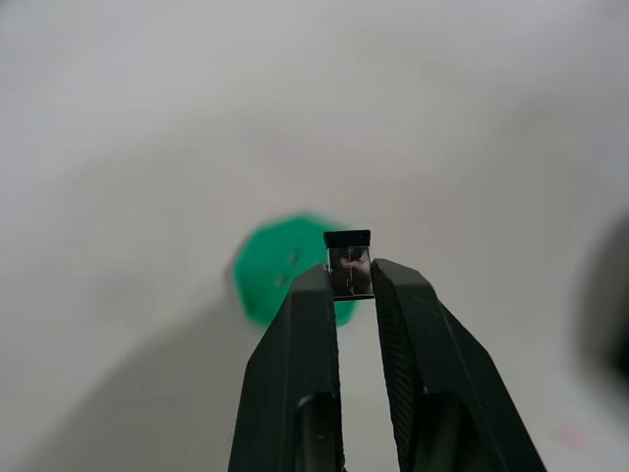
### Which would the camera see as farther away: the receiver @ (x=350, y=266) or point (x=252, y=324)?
point (x=252, y=324)

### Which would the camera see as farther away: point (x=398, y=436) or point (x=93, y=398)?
point (x=93, y=398)

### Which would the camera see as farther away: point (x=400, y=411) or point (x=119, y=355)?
point (x=119, y=355)

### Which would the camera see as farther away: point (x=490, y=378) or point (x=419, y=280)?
point (x=419, y=280)

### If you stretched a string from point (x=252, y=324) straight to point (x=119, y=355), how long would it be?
4.2 centimetres

